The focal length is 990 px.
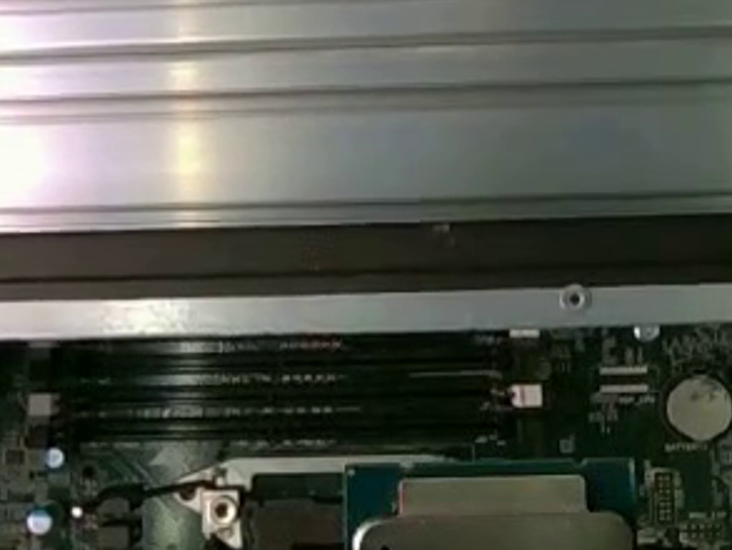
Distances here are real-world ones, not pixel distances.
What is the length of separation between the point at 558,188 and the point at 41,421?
0.601 ft

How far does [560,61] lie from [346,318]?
20.1cm

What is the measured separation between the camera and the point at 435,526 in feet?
0.468

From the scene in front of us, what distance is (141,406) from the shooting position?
324 millimetres

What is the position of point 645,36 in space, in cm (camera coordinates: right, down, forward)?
(9.8, -8.4, 33.6)

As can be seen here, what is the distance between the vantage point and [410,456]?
31.3 centimetres

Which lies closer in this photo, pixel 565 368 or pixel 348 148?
pixel 565 368

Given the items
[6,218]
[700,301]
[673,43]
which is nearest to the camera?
[700,301]

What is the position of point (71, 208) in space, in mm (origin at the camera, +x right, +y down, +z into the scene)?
(-104, -24, 356)

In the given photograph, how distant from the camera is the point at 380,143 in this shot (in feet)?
1.133

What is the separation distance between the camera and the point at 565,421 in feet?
1.031

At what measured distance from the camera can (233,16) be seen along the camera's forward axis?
0.348m

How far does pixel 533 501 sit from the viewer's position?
0.486ft

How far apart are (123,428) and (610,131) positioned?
0.190 meters

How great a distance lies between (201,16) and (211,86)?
26mm

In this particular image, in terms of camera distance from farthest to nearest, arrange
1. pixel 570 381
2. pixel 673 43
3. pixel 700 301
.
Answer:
pixel 673 43, pixel 570 381, pixel 700 301

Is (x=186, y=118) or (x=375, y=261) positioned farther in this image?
(x=186, y=118)

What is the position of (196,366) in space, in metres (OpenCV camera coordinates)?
(-0.054, 0.028, 0.323)

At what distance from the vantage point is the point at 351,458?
12.52 inches

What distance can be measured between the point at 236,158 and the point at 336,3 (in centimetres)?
6.5

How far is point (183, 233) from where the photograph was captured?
0.171 m

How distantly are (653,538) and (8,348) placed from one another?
0.695 ft

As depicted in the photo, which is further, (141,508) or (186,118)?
(186,118)
